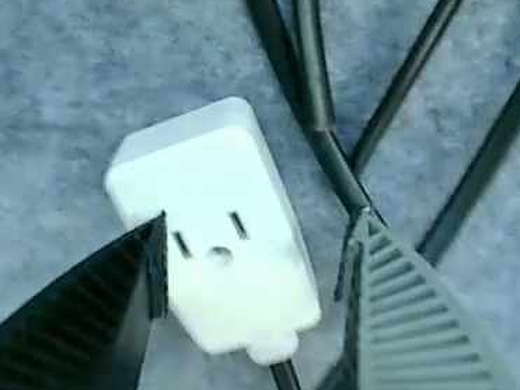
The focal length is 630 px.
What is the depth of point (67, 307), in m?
0.10
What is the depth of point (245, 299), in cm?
13.3
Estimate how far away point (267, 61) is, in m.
0.12
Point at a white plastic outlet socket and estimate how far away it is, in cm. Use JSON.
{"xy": [209, 194], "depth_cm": 12.2}
